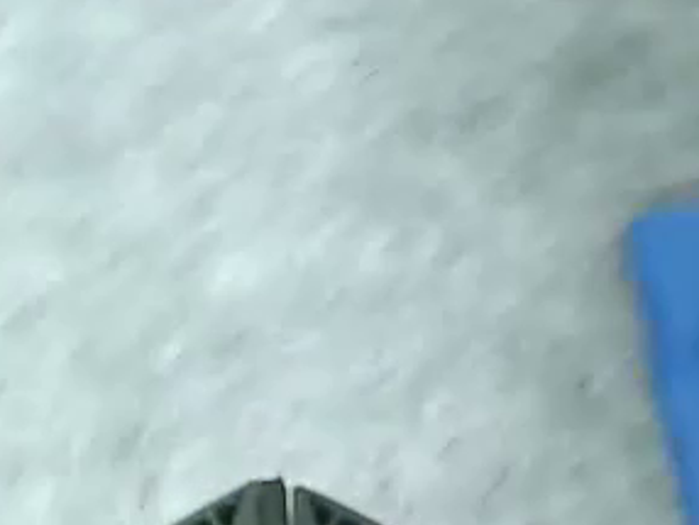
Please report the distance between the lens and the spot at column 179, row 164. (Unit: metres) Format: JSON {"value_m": 0.253}
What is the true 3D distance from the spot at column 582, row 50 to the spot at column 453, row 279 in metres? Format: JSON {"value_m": 0.058}
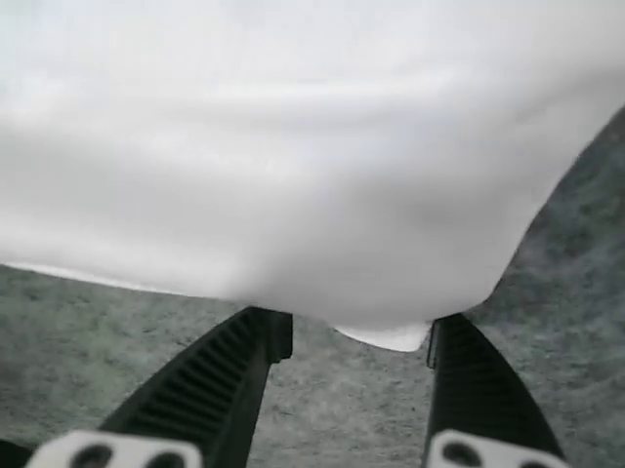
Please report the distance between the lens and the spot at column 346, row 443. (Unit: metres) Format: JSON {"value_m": 0.187}
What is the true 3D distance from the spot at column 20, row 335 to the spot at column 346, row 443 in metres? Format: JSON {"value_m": 0.133}
